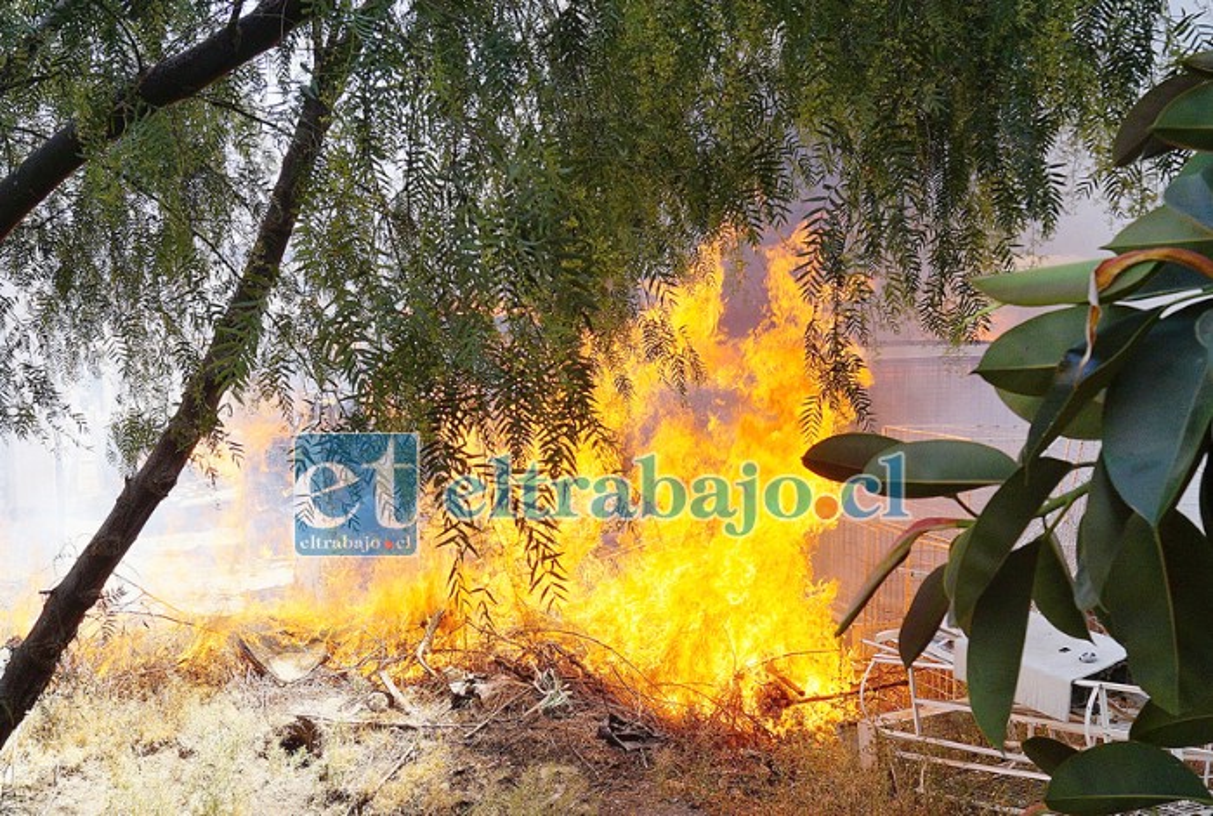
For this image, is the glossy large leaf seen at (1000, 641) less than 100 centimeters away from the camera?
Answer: No.
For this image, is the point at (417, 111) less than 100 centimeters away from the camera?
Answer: No.
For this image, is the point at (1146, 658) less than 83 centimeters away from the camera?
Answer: No.
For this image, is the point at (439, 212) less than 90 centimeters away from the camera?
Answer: No.
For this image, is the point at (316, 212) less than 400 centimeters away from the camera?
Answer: Yes.
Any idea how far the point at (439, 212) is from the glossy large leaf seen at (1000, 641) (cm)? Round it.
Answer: 80 centimeters.
